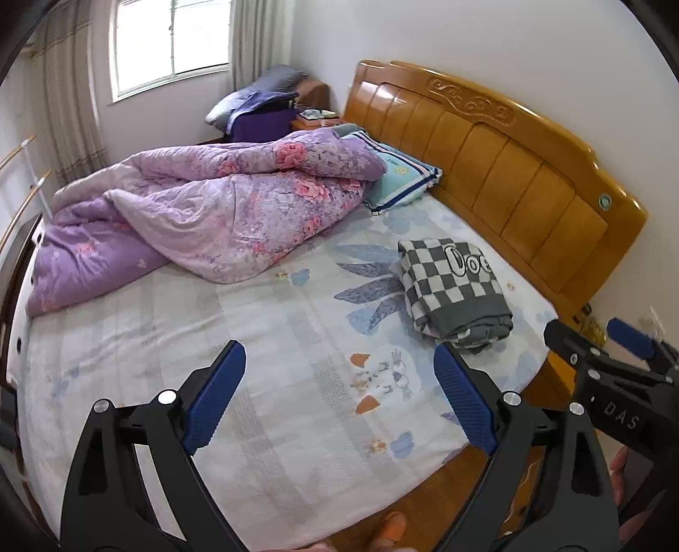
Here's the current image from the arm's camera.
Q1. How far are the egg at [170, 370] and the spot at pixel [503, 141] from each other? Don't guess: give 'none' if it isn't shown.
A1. none

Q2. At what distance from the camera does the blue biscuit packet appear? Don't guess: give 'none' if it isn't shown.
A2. none

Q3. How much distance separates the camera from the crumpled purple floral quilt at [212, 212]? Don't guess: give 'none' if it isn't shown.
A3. around 74.7 cm

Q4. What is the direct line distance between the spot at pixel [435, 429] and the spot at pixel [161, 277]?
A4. around 89.5 cm

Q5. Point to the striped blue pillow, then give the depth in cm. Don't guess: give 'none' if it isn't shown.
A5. [401, 178], 105.4 cm

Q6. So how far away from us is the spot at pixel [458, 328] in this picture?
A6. around 61.4 cm

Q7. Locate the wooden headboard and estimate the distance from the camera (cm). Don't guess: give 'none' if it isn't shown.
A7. [509, 170], 77.8 cm

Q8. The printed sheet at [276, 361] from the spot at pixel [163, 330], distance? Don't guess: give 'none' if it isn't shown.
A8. around 33.6 cm

